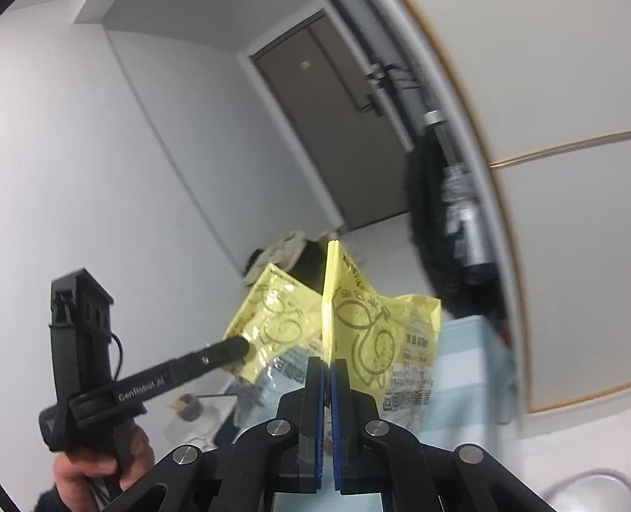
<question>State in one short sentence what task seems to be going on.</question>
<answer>Yellow plastic packaging is being handled with two black grippers, perhaps to open it.</answer>
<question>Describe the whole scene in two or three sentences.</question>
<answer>The view is tilted and shows a room with pale walls, a closed door and dark clothing hanging near a white panel with gold-coloured trim. In front, black gripper jaws are at yellow printed plastic packaging, while a hand at the left holds another black device that reaches toward it. A light blue and white surface is behind the packaging.</answer>
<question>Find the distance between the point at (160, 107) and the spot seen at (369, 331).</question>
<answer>approximately 1.91 metres</answer>
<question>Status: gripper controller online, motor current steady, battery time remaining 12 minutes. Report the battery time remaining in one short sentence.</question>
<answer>The battery has 12 minutes remaining.</answer>
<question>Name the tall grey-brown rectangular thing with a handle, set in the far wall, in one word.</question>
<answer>Door</answer>
